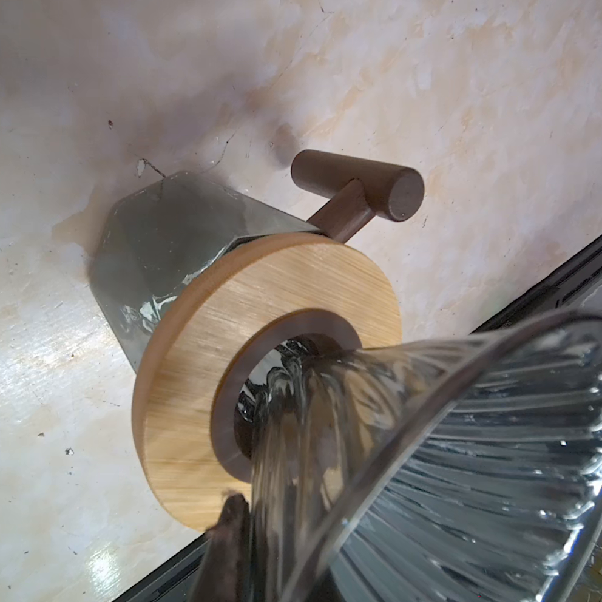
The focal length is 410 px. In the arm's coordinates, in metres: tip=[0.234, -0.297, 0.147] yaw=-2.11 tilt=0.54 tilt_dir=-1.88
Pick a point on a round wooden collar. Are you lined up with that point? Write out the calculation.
Round wooden collar: pixel (292, 281)
Where the gripper would land: (201, 438)
Offset right in the image ~ 0.030 m
Offset up in the image ~ 0.041 m
Image right, in the arm's axes = (cos(yaw), sin(yaw)) = (cos(-2.11), sin(-2.11)) = (-0.513, -0.858)
Image up, in the arm's axes = (-sin(yaw), cos(yaw)) = (0.858, -0.513)
Move = offset right * image right + offset up * image up = 0.030 * (-0.513, -0.858) + 0.041 * (0.858, -0.513) = (0.020, -0.047) m
Target = tip + move = (0.234, -0.297) + (0.020, -0.047) = (0.254, -0.344) m
Distance to move = sqrt(0.020**2 + (-0.047)**2) = 0.051 m
Lined up (within 0.02 m)? 0.051 >= 0.02, so no
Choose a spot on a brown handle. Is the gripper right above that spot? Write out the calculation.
Brown handle: pixel (369, 188)
Where the gripper would land: (201, 438)
Offset right in the image ~ 0.082 m
Offset up in the image ~ 0.060 m
Image right, in the arm's axes = (cos(yaw), sin(yaw)) = (cos(-2.11), sin(-2.11)) = (-0.513, -0.858)
Image up, in the arm's axes = (-sin(yaw), cos(yaw)) = (0.858, -0.513)
Move = offset right * image right + offset up * image up = 0.082 * (-0.513, -0.858) + 0.060 * (0.858, -0.513) = (0.009, -0.101) m
Target = tip + move = (0.234, -0.297) + (0.009, -0.101) = (0.243, -0.398) m
Distance to move = sqrt(0.009**2 + (-0.101)**2) = 0.101 m
Lined up (within 0.02 m)? 0.101 >= 0.02, so no
